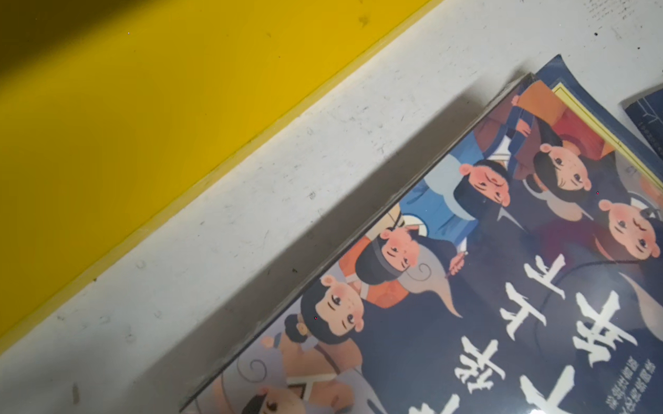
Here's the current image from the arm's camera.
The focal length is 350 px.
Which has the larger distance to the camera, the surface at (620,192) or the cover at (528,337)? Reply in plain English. In terms of distance to the camera, between the surface at (620,192) and the cover at (528,337) the larger belongs to the surface at (620,192).
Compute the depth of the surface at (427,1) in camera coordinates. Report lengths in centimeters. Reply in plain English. From the viewpoint of this photo, the surface at (427,1) is 25.5 centimeters away.
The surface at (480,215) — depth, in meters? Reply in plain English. From the lens, the surface at (480,215) is about 0.170 meters away.
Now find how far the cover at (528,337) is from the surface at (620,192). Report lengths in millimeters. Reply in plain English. The straight-line distance between the surface at (620,192) and the cover at (528,337) is 97 millimeters.
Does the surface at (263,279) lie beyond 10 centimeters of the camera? Yes
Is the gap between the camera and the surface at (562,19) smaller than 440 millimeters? Yes
